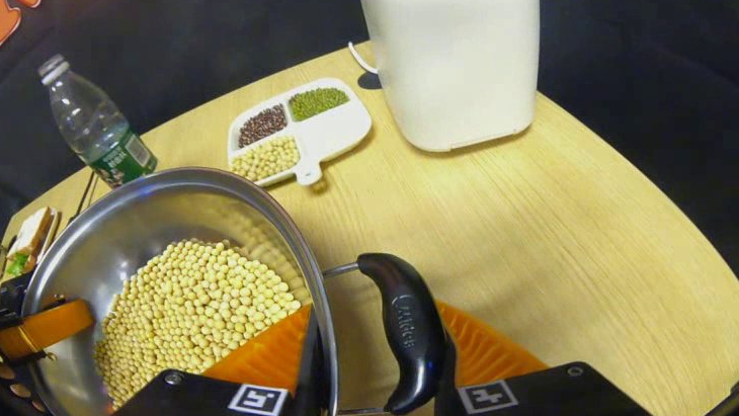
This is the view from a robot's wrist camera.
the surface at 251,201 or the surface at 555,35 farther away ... surface at 555,35
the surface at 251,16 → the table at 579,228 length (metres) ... 0.541
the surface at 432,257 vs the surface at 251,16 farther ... surface at 251,16
